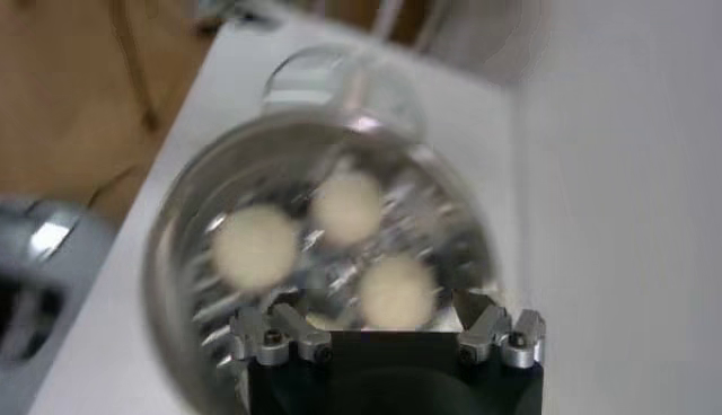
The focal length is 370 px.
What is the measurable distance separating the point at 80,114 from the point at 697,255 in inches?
65.92

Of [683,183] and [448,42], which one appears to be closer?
[683,183]

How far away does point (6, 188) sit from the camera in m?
1.136

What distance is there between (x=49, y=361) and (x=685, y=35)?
4.077ft

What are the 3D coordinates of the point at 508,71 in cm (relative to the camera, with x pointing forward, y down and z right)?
(88.2, -33.0, 34.3)

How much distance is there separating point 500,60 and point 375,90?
0.442 meters

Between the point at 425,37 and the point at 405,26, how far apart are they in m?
0.133

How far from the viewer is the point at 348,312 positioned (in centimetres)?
36.3

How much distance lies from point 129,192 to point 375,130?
45.67 inches

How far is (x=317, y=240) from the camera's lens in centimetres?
37.9

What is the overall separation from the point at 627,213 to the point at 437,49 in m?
1.235

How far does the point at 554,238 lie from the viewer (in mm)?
579

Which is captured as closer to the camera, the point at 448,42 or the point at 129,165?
the point at 129,165

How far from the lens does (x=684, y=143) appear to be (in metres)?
0.416

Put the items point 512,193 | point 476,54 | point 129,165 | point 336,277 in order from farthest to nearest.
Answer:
point 129,165, point 476,54, point 512,193, point 336,277

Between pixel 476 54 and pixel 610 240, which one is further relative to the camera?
pixel 476 54

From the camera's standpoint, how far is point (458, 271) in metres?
0.378

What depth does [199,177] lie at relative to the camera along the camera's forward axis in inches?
12.65

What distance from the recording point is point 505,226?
0.648 m

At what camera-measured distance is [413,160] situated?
0.389 meters

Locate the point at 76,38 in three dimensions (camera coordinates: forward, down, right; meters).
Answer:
(1.413, -0.656, -1.115)

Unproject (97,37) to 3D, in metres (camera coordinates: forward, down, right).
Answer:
(1.438, -0.673, -1.052)

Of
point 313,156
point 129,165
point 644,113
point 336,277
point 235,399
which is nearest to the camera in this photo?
point 235,399
